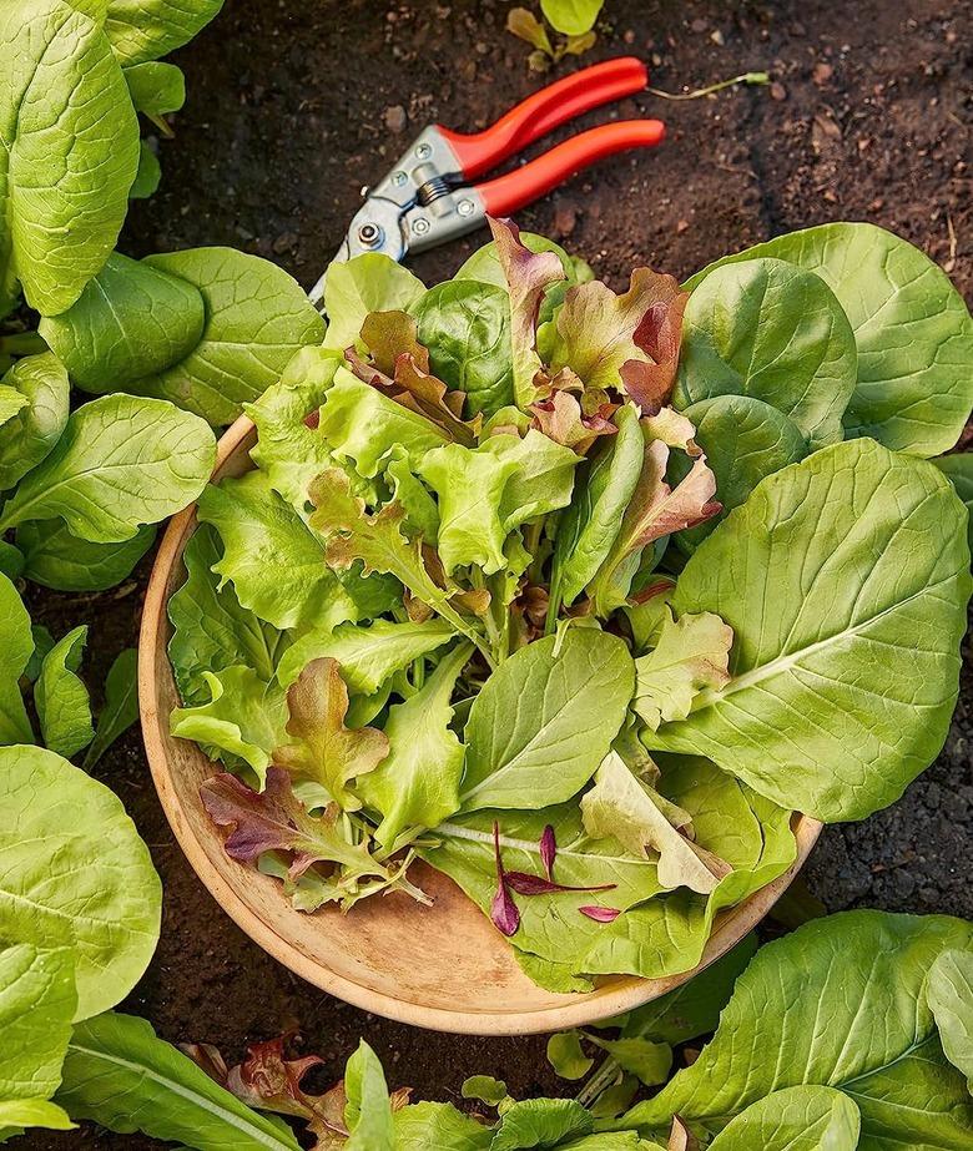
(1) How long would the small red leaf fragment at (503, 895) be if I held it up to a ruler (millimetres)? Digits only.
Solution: 52
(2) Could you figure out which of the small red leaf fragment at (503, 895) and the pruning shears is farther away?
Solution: pruning shears
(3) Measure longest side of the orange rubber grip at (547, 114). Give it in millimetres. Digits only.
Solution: 109
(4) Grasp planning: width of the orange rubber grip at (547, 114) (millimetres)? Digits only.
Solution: 20
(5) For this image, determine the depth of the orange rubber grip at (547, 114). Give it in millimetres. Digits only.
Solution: 1108
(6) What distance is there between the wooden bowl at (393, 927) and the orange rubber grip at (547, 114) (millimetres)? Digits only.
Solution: 440
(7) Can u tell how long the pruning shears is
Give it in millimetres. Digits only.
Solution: 209
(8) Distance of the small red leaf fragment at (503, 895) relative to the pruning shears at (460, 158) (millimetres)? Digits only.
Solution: 399
